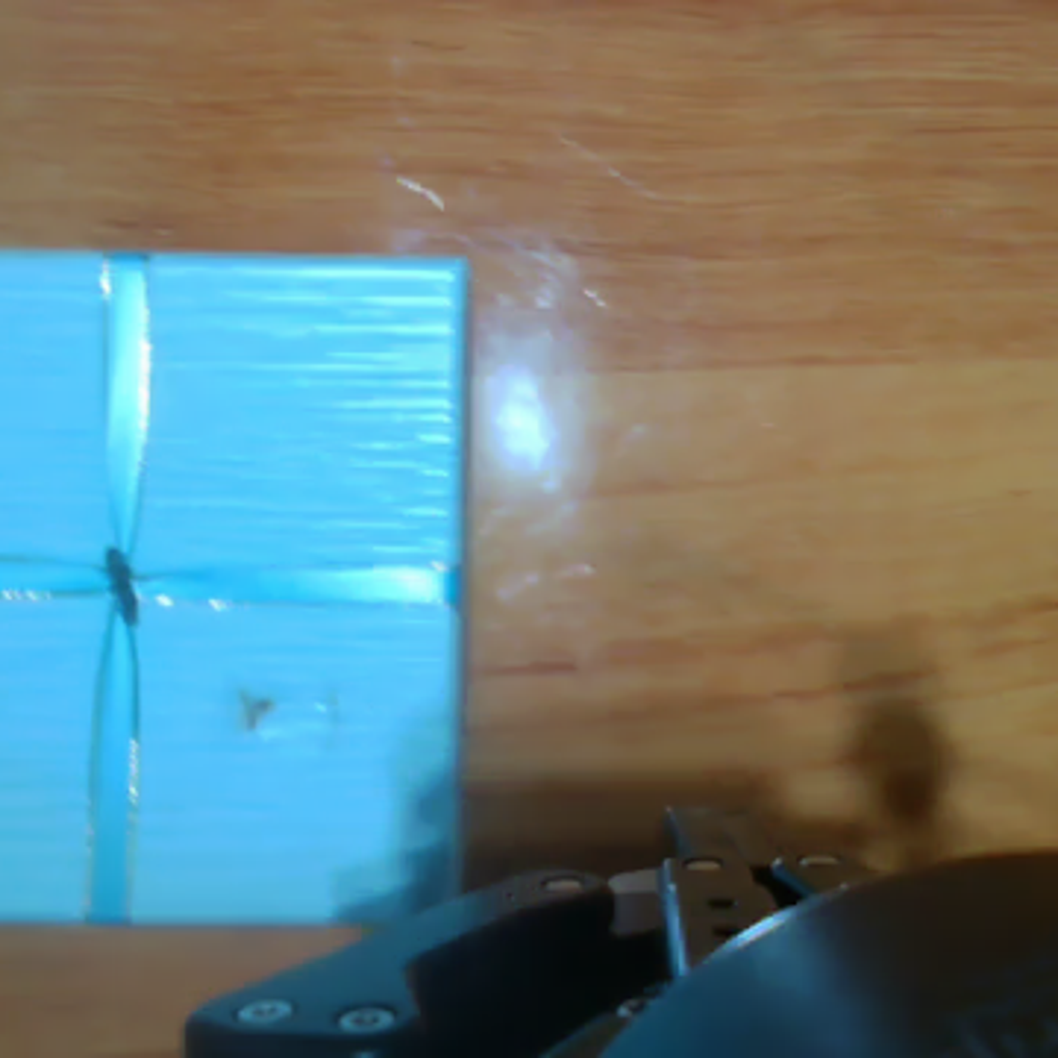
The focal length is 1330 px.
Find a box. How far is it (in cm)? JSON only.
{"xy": [119, 562], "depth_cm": 29.2}
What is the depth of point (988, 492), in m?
0.374
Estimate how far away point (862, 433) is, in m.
0.374
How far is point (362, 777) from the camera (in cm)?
29.2
